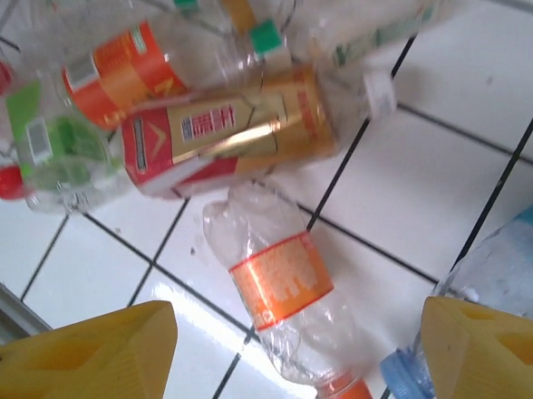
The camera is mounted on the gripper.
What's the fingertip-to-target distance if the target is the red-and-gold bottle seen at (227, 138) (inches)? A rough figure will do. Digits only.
6
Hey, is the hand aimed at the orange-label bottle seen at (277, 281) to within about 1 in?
no
